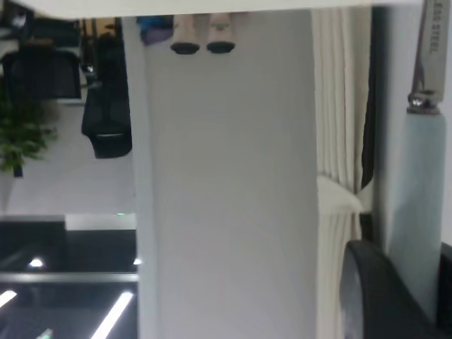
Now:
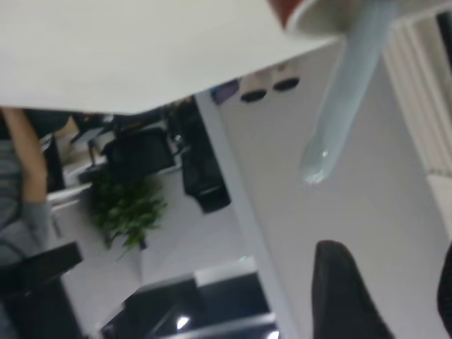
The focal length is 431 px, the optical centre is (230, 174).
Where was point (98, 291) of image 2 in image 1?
out of view
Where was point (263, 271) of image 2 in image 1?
[142, 227]
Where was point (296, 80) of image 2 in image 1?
[232, 46]
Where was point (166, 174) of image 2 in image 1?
[66, 106]
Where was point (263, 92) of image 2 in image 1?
[196, 47]
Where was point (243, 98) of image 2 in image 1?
[173, 48]
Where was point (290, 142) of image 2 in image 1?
[208, 108]
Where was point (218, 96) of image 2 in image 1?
[148, 36]
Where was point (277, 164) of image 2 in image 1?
[189, 127]
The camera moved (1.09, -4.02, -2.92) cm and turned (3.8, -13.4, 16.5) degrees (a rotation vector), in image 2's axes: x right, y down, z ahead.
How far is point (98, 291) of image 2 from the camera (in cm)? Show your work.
In image 1: out of view, so can't triangulate
Estimated depth ≈ 401.2 cm
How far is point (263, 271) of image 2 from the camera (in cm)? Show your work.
In image 1: (142, 227)
Lens distortion: small
Without the rotation = (142, 227) rotated by (-3.8, 13.4, -16.5) degrees = (265, 263)
Shift in y = 263 - 271 = -8 px, too small to triangulate
Estimated depth ≈ 181.3 cm
